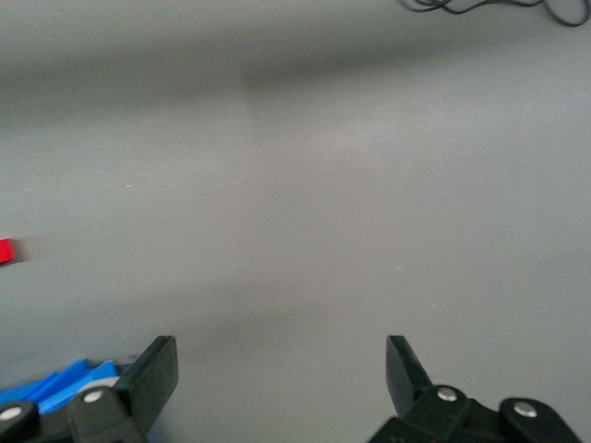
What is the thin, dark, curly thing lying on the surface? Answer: It looks like a black cable or cord.
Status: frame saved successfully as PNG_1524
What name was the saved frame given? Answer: PNG_1524
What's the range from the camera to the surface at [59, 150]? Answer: 568 millimetres.
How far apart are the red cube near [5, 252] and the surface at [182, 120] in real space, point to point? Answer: 369 millimetres.
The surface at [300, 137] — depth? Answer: 558 millimetres.
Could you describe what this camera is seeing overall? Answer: A mostly bare grey surface fills the view, with two black gripper fingers reaching in from the bottom corners. Something bright blue sits by the left finger, a small red object is at the left edge, and a dark cable curls in at the top right.
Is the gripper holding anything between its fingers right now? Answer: No, the fingers are open with nothing between them.
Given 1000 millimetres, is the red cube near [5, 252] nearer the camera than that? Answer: Yep.
